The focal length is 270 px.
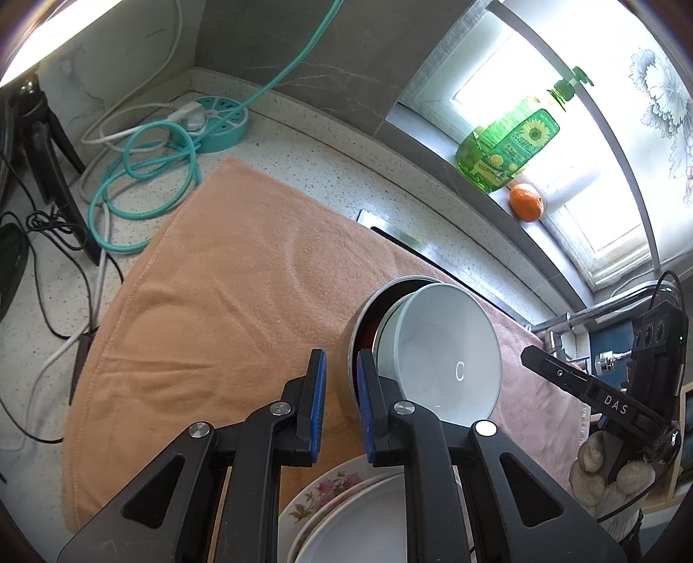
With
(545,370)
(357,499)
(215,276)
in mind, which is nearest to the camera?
(357,499)

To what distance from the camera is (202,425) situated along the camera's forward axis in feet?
0.22

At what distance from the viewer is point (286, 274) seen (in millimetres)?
238

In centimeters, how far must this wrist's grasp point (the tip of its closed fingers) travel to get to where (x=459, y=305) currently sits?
9.5

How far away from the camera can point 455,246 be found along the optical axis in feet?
1.39

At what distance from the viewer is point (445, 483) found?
0.150 ft

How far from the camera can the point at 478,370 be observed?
6.40 inches

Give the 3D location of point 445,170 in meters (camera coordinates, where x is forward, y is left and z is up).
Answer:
(0.376, -0.166, 0.189)

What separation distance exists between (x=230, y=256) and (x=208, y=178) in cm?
9.4

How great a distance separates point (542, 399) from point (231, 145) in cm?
63.5

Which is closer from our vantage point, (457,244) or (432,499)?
(432,499)

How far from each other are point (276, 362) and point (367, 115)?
14.03 inches

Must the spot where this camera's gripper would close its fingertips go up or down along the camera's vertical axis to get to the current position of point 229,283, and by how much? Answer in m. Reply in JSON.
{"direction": "up", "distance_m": 0.038}

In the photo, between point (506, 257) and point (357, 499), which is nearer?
point (357, 499)

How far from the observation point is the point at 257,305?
21.6cm

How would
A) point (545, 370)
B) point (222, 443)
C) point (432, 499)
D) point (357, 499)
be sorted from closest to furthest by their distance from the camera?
point (432, 499), point (222, 443), point (357, 499), point (545, 370)

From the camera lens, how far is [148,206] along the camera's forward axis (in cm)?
23.4

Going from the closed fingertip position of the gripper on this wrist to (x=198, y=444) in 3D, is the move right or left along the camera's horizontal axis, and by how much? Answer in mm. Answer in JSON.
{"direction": "left", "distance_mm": 40}

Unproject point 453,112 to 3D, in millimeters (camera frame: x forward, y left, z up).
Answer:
(378, -205, 320)

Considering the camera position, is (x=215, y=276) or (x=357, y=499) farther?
(x=215, y=276)

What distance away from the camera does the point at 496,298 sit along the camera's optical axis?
41.7 centimetres

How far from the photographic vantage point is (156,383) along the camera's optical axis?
0.519 ft

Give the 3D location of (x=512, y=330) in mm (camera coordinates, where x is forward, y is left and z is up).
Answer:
(354, -268, -67)

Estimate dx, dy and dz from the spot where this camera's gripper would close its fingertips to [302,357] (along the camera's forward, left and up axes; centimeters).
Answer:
(8.3, 3.2, -2.3)

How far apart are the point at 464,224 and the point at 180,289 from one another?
1.455ft

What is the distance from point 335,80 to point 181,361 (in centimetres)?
39.4

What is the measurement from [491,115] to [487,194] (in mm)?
158
